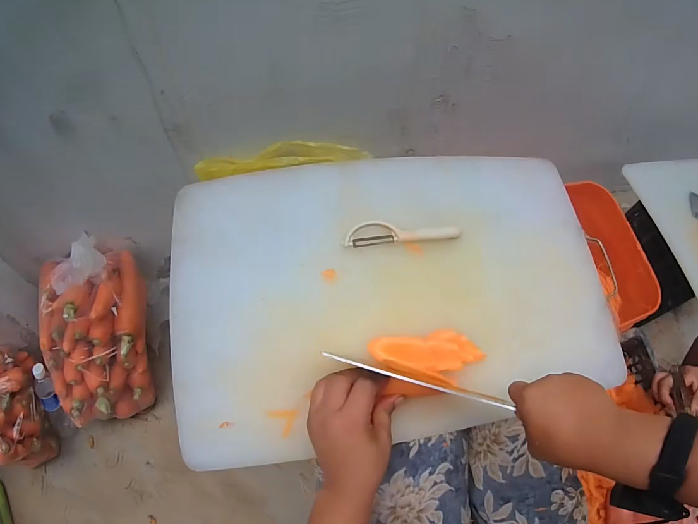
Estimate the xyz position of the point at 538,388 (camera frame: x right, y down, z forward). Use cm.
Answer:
(15.1, 9.9, 27.3)

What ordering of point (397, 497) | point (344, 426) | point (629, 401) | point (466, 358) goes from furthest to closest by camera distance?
point (629, 401) > point (466, 358) > point (397, 497) > point (344, 426)

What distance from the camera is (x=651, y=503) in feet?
0.610

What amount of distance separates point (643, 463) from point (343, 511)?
25.4cm

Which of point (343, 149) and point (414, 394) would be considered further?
point (343, 149)

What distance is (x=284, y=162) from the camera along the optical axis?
2.152 feet

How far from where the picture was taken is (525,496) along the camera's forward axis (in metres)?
0.354

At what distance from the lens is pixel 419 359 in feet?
1.281

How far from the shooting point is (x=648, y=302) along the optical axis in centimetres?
58.6

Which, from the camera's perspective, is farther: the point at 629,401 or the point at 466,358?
the point at 629,401

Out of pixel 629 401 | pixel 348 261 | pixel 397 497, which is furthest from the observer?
pixel 629 401

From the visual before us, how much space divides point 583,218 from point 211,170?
73.2 centimetres

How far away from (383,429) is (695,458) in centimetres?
27.4

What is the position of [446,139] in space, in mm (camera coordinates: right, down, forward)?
(199, -268, 789)

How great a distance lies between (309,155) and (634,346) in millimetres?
726

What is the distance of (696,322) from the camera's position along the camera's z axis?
90.7 centimetres

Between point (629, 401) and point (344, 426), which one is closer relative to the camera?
point (344, 426)

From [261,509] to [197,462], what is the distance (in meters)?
0.459

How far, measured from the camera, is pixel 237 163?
0.657 meters

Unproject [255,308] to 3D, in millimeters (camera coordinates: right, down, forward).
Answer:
(-105, 49, 427)

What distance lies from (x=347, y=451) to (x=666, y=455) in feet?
0.847

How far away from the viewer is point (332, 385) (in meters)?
0.339

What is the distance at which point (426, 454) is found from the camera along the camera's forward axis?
0.364m
